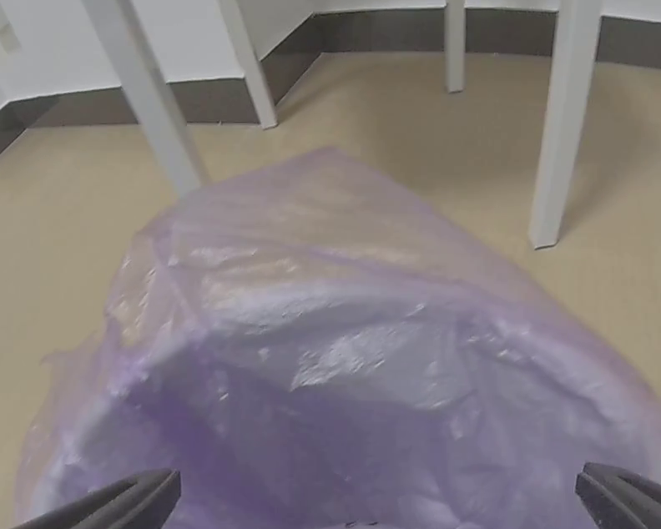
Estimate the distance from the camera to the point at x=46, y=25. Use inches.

29 inches

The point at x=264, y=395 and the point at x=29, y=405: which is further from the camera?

the point at x=29, y=405

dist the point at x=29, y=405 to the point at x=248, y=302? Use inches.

19 inches

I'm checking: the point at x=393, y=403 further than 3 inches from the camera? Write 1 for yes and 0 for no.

1

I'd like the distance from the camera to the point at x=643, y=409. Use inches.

4 inches

